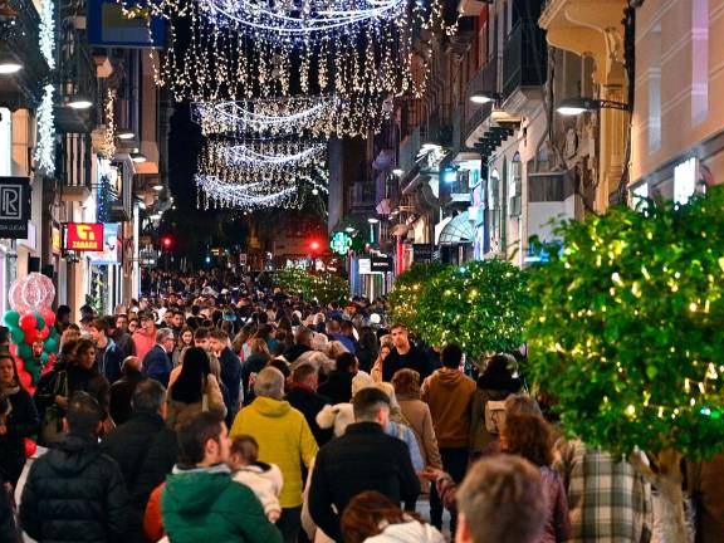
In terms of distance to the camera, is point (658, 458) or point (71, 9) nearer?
point (658, 458)

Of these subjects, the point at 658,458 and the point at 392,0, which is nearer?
the point at 658,458

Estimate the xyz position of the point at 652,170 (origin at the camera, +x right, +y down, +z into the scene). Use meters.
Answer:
(3.68, -1.28, 24.00)

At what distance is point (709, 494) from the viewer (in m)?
10.3

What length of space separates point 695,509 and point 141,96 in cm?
6379

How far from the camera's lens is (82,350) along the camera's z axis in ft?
55.7

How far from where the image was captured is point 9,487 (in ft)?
41.8

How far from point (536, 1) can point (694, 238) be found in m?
28.0

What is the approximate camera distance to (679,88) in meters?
22.4

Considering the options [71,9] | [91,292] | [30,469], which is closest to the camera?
[30,469]

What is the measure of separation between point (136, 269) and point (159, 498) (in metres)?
69.3

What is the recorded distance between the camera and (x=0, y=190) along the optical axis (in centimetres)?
2833

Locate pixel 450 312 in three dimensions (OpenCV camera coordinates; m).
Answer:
(1.12, 0.51, 23.89)

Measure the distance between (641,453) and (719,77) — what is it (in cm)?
1123

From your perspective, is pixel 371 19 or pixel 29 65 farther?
pixel 371 19

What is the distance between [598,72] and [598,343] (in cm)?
1991

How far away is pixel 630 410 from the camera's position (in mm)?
8515

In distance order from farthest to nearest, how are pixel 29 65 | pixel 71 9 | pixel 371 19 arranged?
pixel 71 9 → pixel 371 19 → pixel 29 65

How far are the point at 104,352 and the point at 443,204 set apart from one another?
33.7 metres

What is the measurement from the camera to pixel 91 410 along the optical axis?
10.1 meters

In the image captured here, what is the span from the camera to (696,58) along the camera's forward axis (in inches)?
848

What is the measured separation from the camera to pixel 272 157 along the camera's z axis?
73.7 m

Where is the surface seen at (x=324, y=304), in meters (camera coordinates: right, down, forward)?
(-1.19, 1.07, 60.71)
